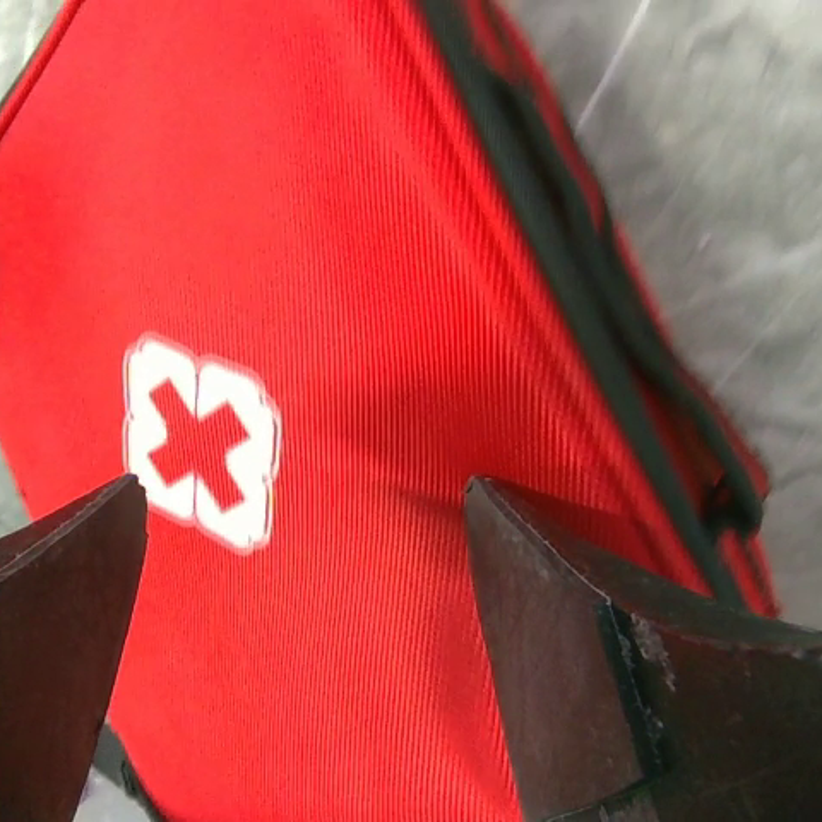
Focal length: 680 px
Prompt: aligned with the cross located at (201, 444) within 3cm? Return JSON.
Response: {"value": false}

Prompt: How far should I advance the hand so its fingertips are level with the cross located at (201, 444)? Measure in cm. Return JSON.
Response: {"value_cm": 3.2}

